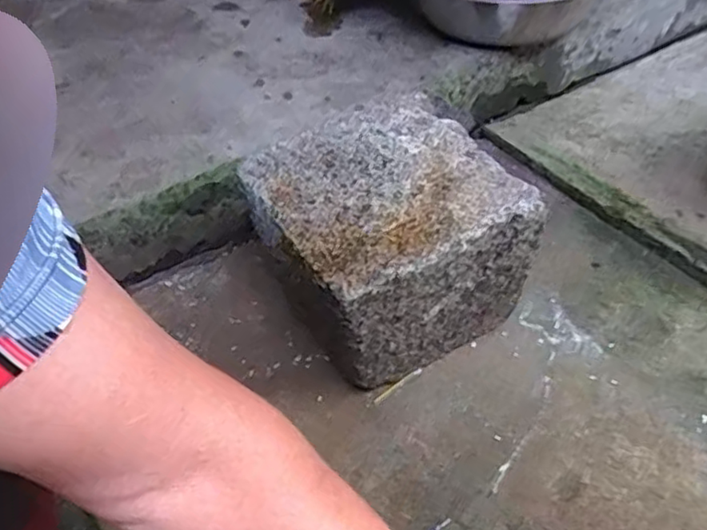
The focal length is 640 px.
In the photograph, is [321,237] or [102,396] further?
[321,237]

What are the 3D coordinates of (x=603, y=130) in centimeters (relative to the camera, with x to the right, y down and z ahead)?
(47.6, -25.6, 122.1)

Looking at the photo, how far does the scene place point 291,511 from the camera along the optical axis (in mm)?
305

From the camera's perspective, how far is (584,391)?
84.5 cm

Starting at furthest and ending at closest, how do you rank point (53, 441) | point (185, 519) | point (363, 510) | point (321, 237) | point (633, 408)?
point (633, 408)
point (321, 237)
point (363, 510)
point (185, 519)
point (53, 441)

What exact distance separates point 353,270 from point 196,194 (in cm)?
37.6

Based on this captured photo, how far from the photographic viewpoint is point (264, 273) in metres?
1.021

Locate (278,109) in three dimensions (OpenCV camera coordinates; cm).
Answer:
(-12.0, -25.0, 104.5)

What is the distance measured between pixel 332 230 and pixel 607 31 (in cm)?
81.7

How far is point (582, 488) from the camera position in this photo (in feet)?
2.460

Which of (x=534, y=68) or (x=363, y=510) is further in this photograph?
(x=534, y=68)

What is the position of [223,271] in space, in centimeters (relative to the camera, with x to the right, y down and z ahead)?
(-20.8, 1.0, 102.6)

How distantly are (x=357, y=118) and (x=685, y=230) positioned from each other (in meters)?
0.564

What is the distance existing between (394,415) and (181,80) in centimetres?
67.0

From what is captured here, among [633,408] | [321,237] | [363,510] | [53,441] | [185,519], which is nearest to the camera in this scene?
[53,441]

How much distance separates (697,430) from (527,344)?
0.784 ft

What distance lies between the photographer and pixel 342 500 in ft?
1.055

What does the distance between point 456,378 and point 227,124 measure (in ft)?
1.739

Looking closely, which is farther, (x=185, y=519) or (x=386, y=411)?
(x=386, y=411)

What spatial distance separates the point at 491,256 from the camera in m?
0.763

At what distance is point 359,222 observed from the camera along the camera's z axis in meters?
0.742

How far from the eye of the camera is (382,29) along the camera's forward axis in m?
1.167

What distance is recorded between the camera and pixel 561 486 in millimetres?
753
